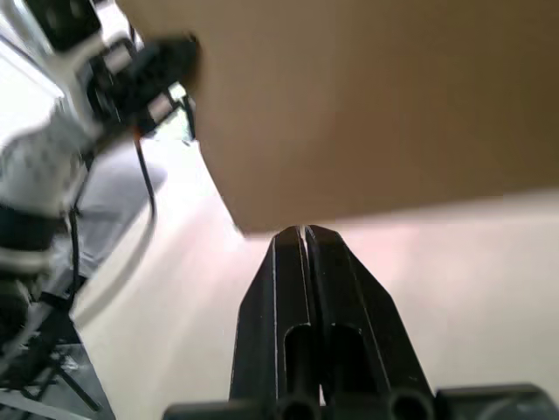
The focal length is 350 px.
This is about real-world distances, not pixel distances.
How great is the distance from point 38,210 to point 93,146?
6.6cm

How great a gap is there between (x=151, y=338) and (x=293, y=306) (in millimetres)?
342

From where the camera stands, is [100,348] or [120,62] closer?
[120,62]

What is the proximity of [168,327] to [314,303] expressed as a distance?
0.32 meters

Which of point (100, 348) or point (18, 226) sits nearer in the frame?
point (18, 226)

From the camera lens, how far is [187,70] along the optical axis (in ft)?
0.68

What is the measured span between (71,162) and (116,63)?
97 mm

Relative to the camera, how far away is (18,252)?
25.8cm

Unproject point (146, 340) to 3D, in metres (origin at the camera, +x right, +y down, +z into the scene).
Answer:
(-0.136, 0.138, 0.363)

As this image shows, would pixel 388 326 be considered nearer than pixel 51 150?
Yes

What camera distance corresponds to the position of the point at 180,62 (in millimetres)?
203

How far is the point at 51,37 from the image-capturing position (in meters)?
0.20

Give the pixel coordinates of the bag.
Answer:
[376,95]

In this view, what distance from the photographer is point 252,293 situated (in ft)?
0.24

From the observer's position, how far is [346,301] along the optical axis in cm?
6.5

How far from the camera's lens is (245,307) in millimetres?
72

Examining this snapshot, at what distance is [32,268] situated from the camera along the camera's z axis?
0.875 feet

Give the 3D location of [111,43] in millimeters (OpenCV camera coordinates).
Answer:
(-100, -102, 208)
